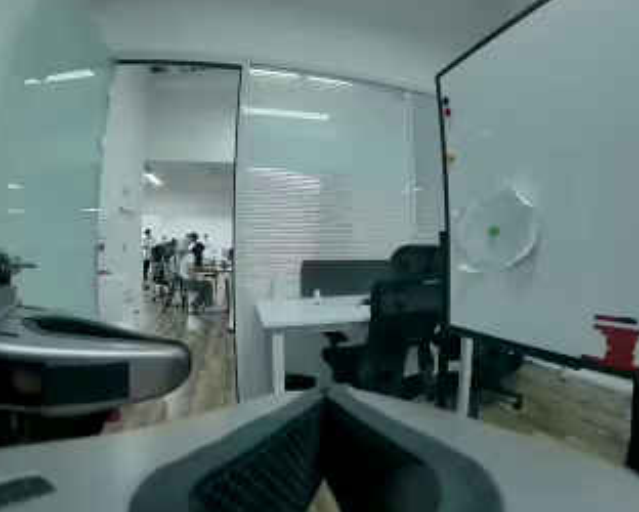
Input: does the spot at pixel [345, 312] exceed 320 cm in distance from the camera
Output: Nope.
